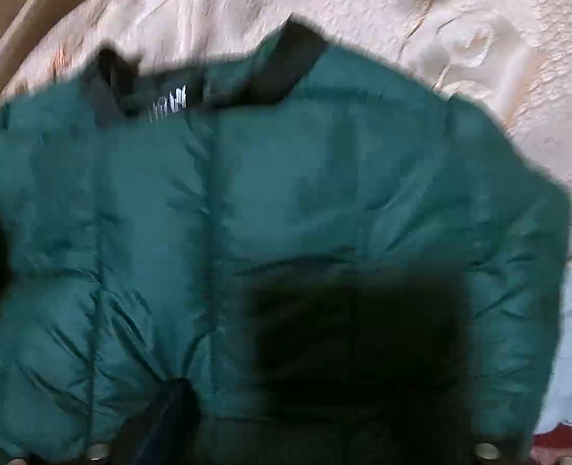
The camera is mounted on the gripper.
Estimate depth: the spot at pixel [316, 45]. 7.7 in
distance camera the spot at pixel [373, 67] 7.7 in
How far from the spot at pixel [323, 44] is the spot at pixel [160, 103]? 4.7 in
